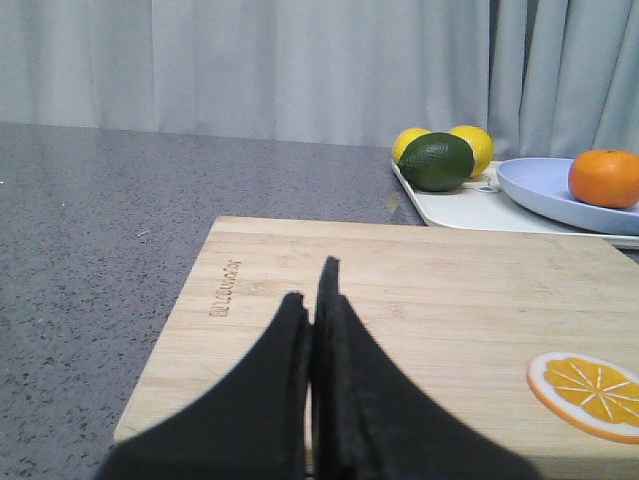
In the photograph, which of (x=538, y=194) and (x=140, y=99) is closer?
(x=538, y=194)

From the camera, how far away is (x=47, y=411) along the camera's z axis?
216 mm

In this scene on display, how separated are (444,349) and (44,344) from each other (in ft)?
0.687

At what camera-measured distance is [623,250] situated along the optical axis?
1.443 feet

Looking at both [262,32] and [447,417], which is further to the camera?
[262,32]

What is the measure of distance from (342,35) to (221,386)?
71.0 centimetres

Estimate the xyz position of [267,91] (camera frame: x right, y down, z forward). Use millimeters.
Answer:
(-81, -193, 749)

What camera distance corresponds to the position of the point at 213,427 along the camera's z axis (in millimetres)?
64

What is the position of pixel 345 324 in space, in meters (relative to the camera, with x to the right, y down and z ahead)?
(0.005, 0.022, 0.100)

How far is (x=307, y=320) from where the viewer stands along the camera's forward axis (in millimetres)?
117

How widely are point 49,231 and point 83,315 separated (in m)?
0.143

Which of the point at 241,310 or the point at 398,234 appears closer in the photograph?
the point at 241,310

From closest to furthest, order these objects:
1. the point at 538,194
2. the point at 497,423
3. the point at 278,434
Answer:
1. the point at 278,434
2. the point at 497,423
3. the point at 538,194

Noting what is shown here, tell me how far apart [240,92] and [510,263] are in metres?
0.519

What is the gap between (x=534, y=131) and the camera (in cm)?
79.1

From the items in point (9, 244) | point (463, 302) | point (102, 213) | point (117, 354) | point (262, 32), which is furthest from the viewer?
point (262, 32)

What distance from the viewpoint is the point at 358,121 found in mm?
775

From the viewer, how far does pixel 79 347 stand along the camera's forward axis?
0.259 m

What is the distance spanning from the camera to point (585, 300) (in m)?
0.314

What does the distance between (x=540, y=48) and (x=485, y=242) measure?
49.0 centimetres

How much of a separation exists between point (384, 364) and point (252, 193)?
1.470 feet

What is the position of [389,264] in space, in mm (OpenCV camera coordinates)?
(48, 33, 341)

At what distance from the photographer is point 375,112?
0.770m
